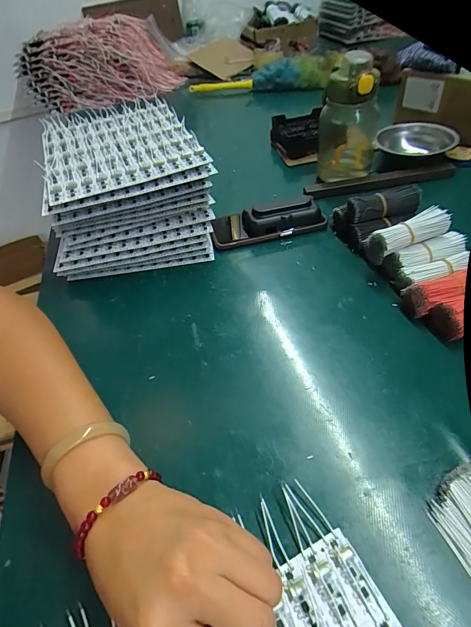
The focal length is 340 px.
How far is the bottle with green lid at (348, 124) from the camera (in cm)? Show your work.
Endpoints: (354, 49), (344, 180)
Physical span ≈ 20.8 cm
Span in pixels = √((354 - 344)² + (180 - 49)²) = 131 px
Depth = focal length · physical span / span in pixels = 340 · 20.8 / 131 = 54.0 cm
